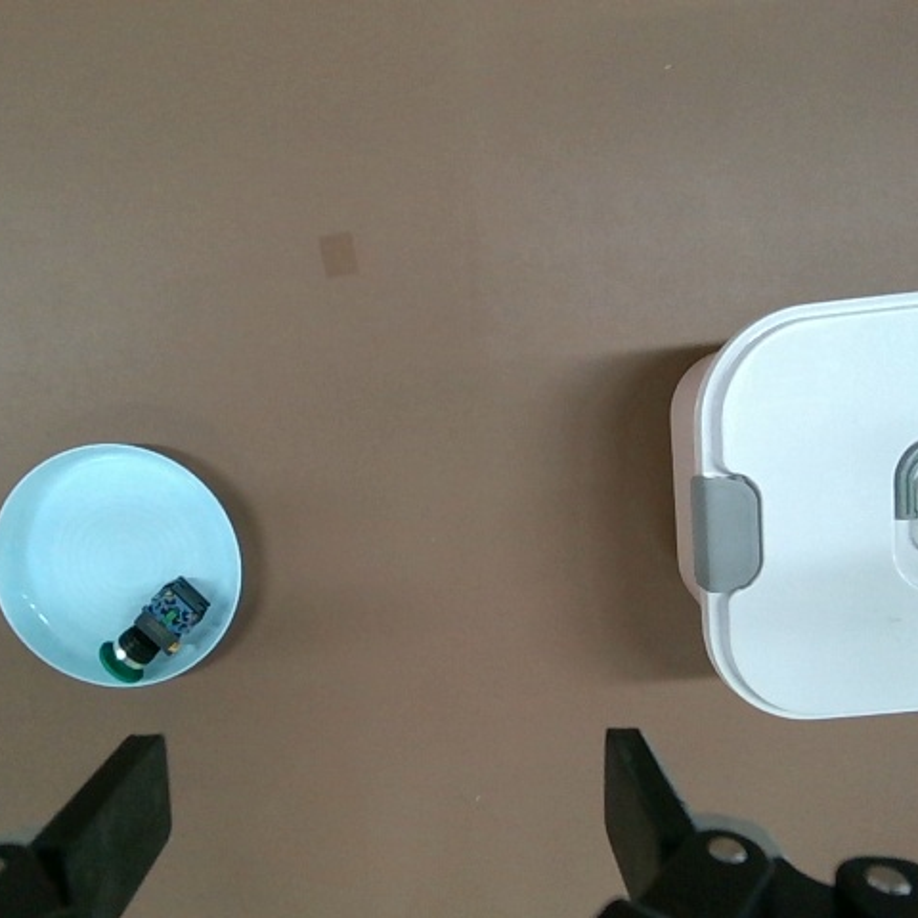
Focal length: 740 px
Sideways move to line up with the green cap, please.
Options: 8.9 in to the right | 8.9 in to the left
8.9 in to the left
Sideways move to line up with the white box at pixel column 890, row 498, please.
Options: 10.1 in to the right | 10.1 in to the left
10.1 in to the right
if the hand moves 5 in straight ahead, does it still fall short of the white box
Options: No | Yes
Yes
What is the projected distance from the fingertips to the green cap along the approach direction?
Options: 3.4 in | 7.0 in | 14.6 in | 1.6 in
14.6 in
